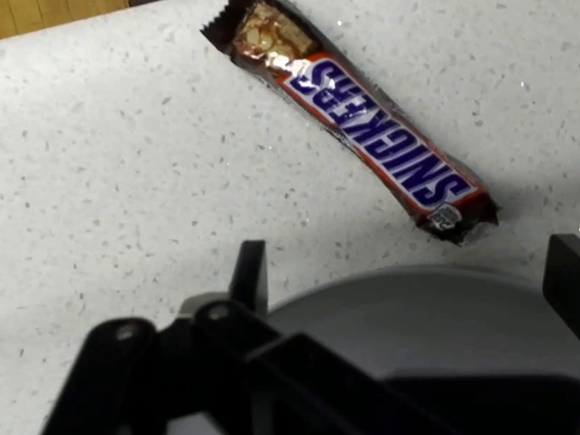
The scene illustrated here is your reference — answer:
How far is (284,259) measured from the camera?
232 millimetres

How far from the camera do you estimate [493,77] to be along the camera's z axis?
21.3cm

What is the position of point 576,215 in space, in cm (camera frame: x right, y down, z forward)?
(12.4, -0.1, 22.1)

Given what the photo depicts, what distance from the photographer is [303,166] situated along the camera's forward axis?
0.225 meters

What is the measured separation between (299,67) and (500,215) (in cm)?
10.9

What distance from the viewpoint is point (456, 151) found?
220 mm

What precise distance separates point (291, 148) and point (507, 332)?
124mm

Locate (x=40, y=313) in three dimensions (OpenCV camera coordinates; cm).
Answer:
(-11.4, 4.4, 24.3)

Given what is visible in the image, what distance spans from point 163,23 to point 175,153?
0.055 metres

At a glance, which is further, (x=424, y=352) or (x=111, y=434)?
(x=424, y=352)

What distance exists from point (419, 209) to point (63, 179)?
0.504 ft

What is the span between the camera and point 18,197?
0.769 ft

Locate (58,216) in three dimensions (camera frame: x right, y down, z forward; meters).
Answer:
(-0.103, -0.001, 0.235)

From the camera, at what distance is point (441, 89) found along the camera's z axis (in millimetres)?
215

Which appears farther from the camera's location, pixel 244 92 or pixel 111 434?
pixel 244 92

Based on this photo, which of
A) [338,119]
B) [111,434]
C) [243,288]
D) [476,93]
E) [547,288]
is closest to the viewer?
[111,434]

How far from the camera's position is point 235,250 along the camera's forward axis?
23.3cm

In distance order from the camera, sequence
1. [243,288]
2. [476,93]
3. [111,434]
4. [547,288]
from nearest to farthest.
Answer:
[111,434] → [243,288] → [547,288] → [476,93]

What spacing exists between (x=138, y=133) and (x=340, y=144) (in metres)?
0.087

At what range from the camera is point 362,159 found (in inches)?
7.97

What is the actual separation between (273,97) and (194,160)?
1.73 inches

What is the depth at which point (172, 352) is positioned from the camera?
113mm
